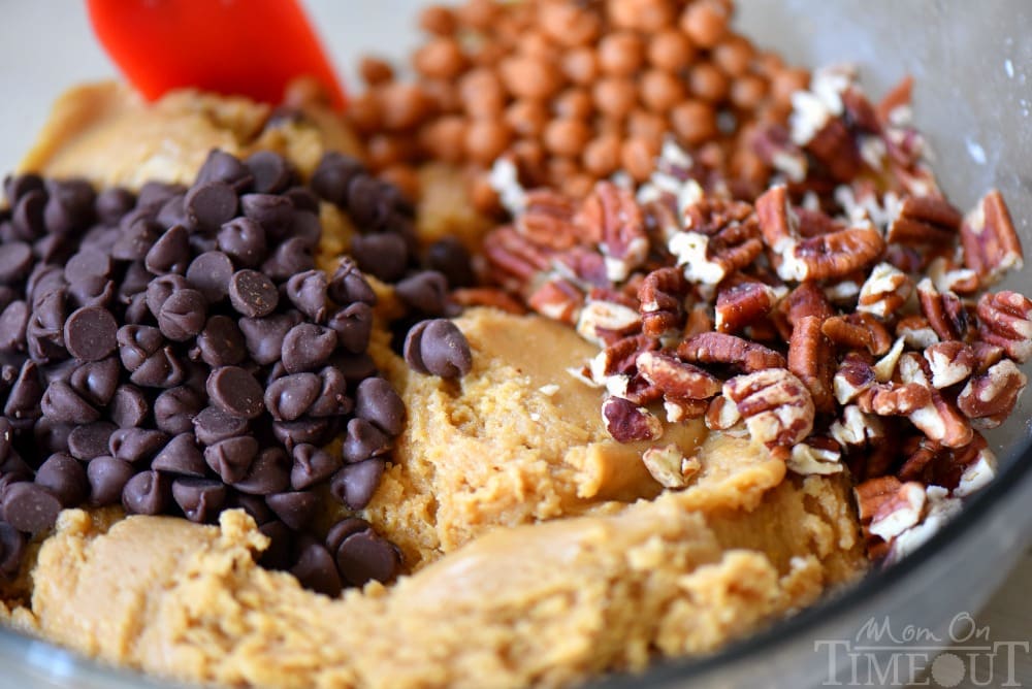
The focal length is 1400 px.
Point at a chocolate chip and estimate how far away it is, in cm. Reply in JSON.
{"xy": [438, 349], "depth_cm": 20.4}
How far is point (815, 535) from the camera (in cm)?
19.0
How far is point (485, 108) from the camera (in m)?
0.266
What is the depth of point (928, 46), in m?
0.240
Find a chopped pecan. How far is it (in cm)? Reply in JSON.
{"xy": [729, 352], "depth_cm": 19.7}
